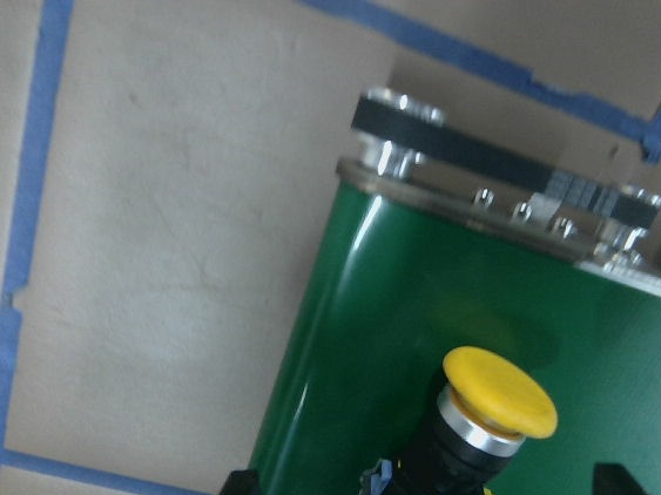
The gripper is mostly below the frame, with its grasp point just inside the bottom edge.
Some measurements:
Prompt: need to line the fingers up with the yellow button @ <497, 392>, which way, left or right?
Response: Right!

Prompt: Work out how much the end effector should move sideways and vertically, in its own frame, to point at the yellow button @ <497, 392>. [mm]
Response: It's 24 millimeters right and 23 millimeters up in the gripper's frame.

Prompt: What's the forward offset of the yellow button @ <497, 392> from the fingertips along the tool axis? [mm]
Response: I'd say 12 millimeters.

